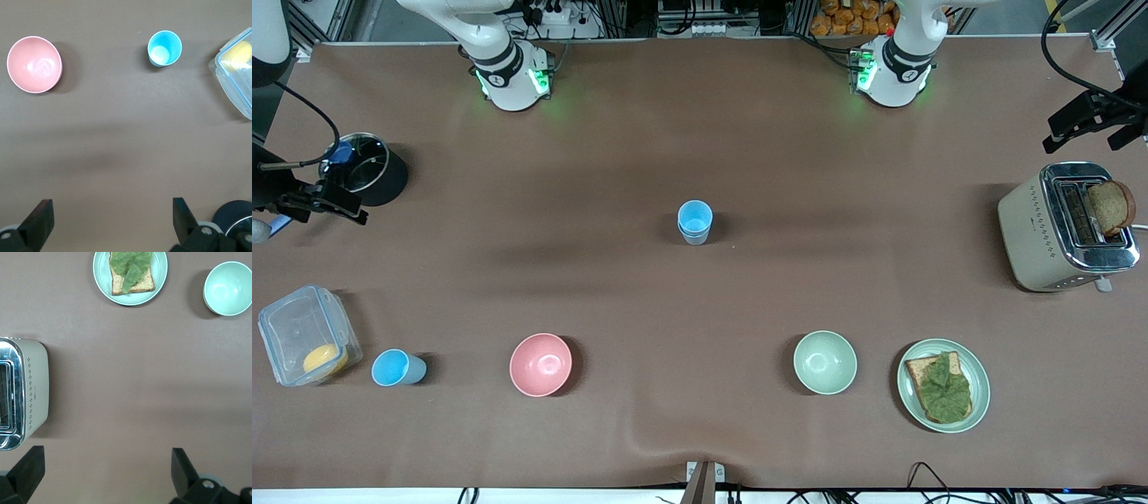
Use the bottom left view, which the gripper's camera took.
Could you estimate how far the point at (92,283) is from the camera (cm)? Maybe 59.4cm.
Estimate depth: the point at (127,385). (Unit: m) The point at (127,385) sits about 0.634m away.
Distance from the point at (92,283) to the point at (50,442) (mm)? Looks like 483mm.
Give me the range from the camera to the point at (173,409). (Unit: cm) Approximately 64.7cm.
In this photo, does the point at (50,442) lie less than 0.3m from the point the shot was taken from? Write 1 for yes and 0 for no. 0
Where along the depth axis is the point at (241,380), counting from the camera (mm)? Depth: 641mm.
